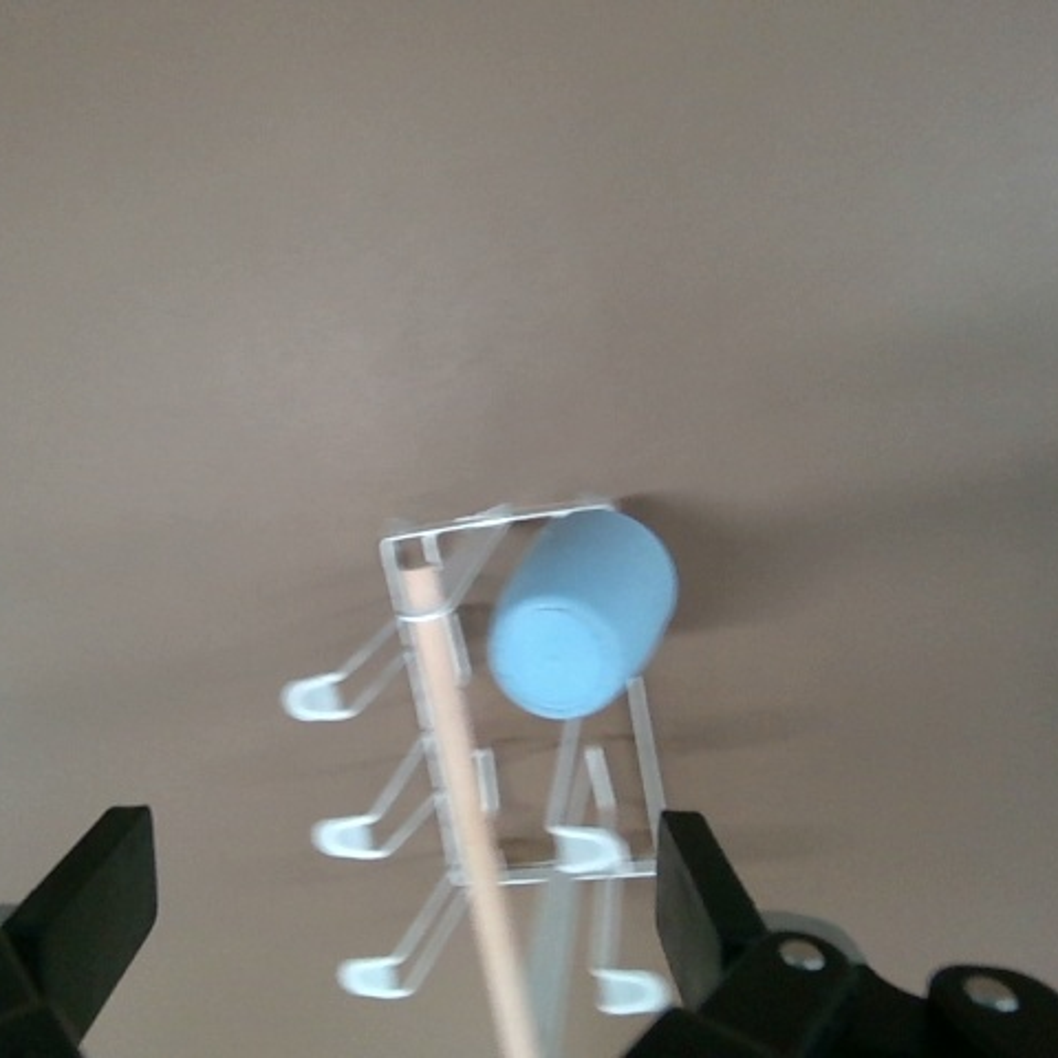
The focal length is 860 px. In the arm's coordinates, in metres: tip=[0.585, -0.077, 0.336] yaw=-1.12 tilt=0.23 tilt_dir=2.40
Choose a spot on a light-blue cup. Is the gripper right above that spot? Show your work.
Light-blue cup: pixel (580, 616)
Spot straight below the gripper: (529, 618)
Error right in the image ≈ 0.020 m
Error up in the image ≈ 0.002 m
Image right, in the arm's axes = (cos(yaw), sin(yaw)) = (cos(-1.12), sin(-1.12)) = (0.436, -0.900)
Image up, in the arm's axes = (-sin(yaw), cos(yaw)) = (0.900, 0.436)
Move = error right × image right + error up × image up = 0.020 × (0.436, -0.900) + 0.002 × (0.900, 0.436) = (0.011, -0.017) m
Goal = tip + move = (0.585, -0.077) + (0.011, -0.017) = (0.596, -0.094) m
Distance to move = √(0.011² + (-0.017)²) = 0.02025 m
Lined up (within 0.02 m)? 0.02025 ≥ 0.02, so no
